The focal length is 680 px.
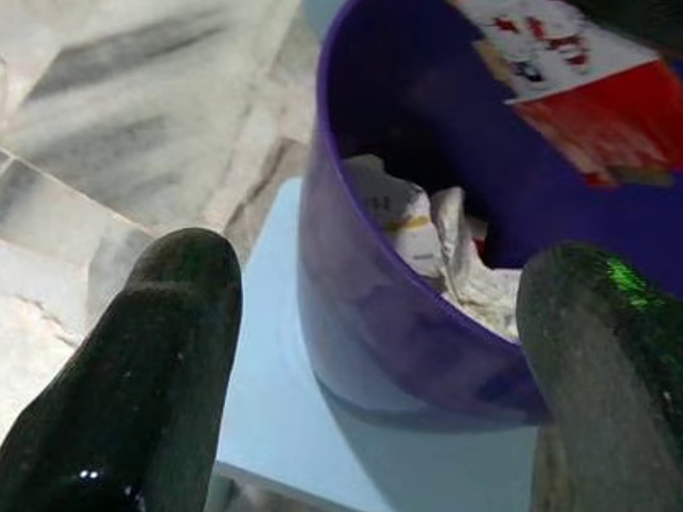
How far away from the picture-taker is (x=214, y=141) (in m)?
1.05

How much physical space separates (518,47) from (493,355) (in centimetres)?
13.8

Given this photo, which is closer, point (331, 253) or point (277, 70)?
point (331, 253)

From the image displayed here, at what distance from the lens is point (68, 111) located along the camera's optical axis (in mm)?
1026

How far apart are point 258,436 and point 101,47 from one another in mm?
810

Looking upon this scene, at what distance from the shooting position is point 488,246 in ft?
2.04

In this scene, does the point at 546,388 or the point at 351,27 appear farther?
the point at 351,27

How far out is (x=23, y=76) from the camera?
3.410ft

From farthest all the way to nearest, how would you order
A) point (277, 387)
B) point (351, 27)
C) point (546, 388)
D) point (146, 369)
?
1. point (277, 387)
2. point (351, 27)
3. point (546, 388)
4. point (146, 369)

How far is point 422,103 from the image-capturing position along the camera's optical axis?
507mm

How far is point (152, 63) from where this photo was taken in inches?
43.53

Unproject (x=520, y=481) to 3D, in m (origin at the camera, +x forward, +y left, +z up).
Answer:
(0.586, -0.150, -0.189)

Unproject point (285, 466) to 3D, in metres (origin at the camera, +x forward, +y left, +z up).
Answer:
(0.546, 0.045, -0.165)

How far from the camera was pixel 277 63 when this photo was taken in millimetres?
1166

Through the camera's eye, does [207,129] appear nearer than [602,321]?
No

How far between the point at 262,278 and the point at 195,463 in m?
0.55

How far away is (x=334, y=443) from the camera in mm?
563

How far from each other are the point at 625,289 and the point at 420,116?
0.45 metres

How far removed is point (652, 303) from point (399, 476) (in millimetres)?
516

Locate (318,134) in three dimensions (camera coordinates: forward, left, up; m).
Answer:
(0.310, 0.011, 0.056)

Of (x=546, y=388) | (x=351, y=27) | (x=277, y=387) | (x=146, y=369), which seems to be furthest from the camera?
(x=277, y=387)

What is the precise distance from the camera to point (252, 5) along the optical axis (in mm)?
1222
